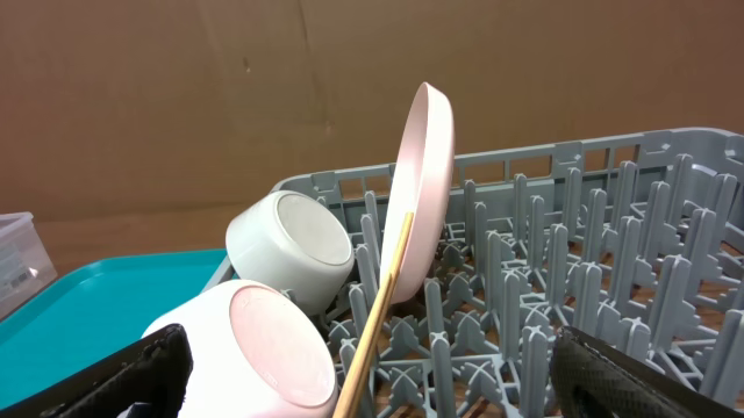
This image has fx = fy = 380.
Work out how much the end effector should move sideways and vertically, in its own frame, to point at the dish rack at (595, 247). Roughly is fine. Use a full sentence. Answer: It's 21cm to the right and 11cm down in the gripper's frame.
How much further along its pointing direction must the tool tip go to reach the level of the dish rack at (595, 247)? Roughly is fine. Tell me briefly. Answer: 23cm from the fingertips.
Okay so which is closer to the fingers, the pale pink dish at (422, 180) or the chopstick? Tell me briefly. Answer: That would be the chopstick.
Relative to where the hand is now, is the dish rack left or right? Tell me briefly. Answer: Right, that's it.
